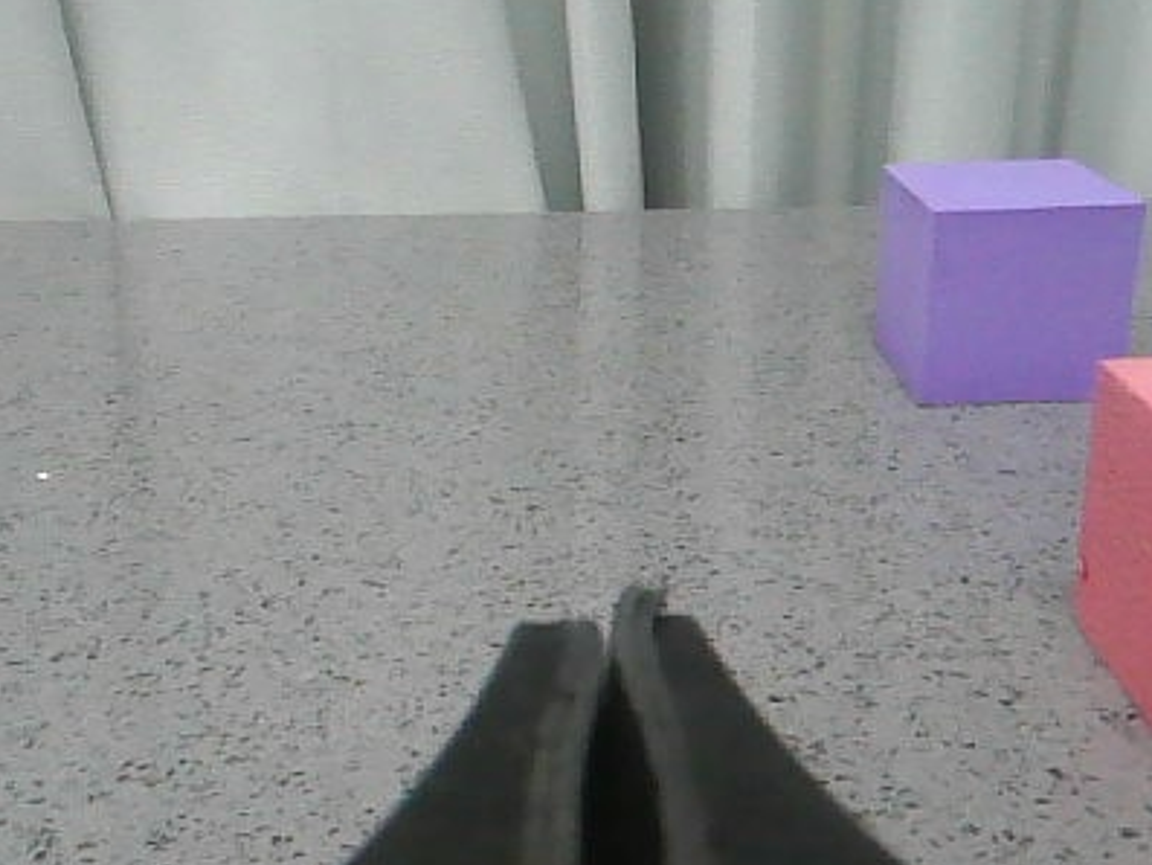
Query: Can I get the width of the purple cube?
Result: 7.7 cm
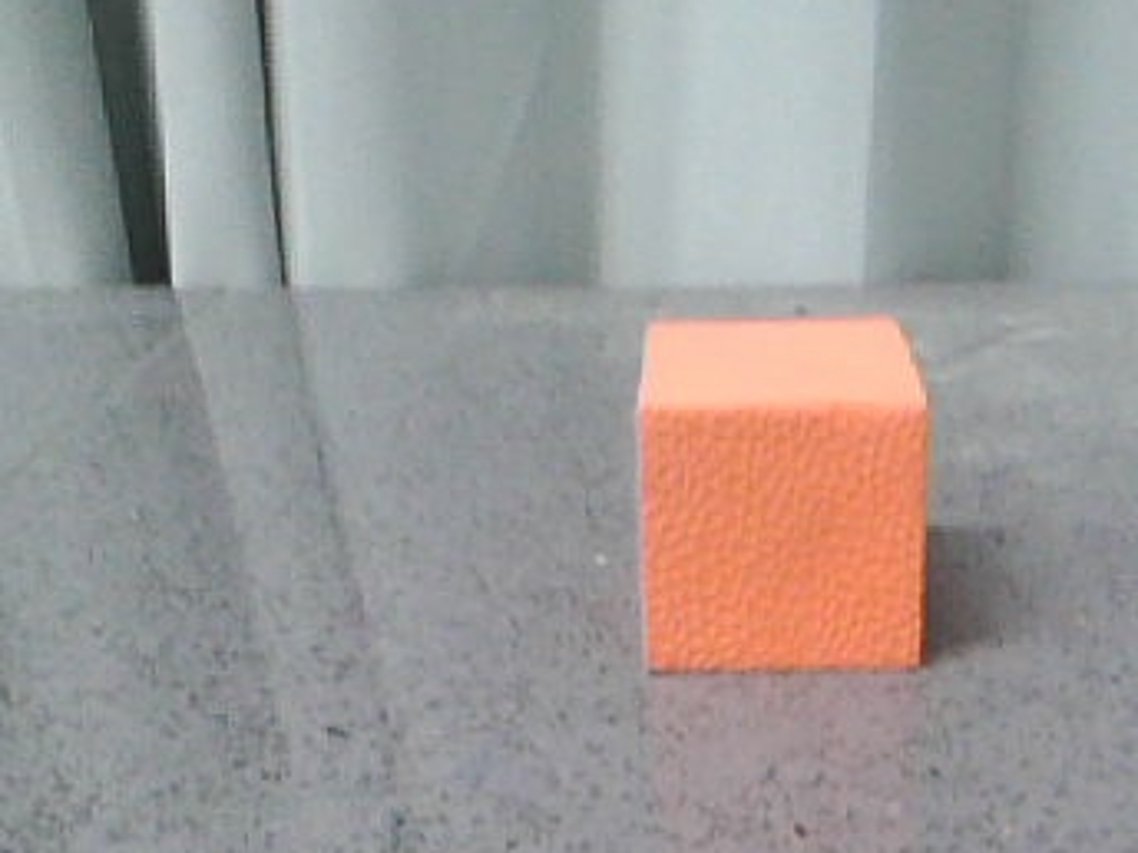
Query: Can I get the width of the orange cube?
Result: 5.8 cm
